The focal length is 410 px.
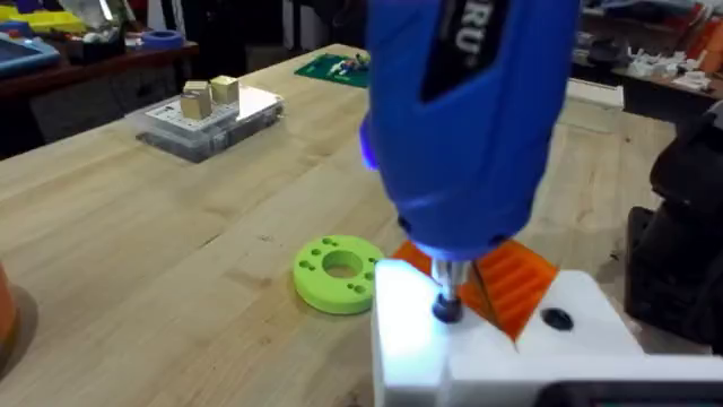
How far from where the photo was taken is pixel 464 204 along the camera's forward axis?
125 mm

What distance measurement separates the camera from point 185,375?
0.993 feet

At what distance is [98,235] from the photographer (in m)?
0.417

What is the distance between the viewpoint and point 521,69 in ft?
0.346

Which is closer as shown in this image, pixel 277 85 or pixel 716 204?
pixel 716 204

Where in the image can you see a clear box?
(209, 113)

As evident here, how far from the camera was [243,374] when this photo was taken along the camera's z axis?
307 mm

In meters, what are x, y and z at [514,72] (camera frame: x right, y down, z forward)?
(0.040, -0.035, 0.106)

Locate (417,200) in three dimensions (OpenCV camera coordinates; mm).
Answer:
(19, -2, 129)

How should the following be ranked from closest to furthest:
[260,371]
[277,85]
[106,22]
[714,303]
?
[260,371], [714,303], [277,85], [106,22]

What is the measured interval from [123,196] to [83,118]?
2238 millimetres

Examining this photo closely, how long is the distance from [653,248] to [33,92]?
1.318 m

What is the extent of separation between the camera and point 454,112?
112 mm

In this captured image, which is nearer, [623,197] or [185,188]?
[185,188]

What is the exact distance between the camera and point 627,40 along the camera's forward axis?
5.709 feet

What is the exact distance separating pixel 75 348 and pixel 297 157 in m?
0.344

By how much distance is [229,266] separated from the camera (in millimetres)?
397

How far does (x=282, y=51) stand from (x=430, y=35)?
2.715 m
